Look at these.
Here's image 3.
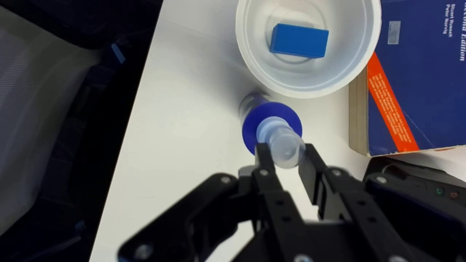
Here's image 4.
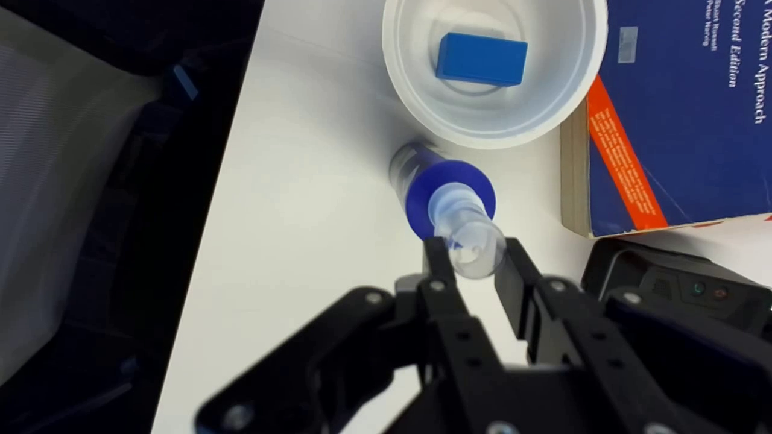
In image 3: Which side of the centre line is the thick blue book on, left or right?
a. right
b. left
a
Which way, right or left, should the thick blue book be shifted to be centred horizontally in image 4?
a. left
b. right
a
